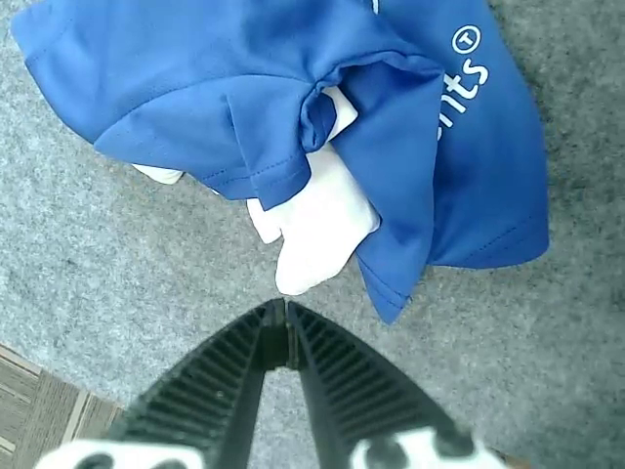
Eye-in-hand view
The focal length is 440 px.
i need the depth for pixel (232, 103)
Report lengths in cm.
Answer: 16.6 cm.
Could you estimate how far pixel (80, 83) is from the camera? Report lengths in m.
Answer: 0.198 m.
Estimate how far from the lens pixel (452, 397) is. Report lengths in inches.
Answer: 10.0 in.
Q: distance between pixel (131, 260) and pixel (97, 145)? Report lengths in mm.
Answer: 102 mm.
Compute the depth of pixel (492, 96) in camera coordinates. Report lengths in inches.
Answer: 7.9 in.
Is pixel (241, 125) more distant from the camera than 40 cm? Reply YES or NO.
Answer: NO.
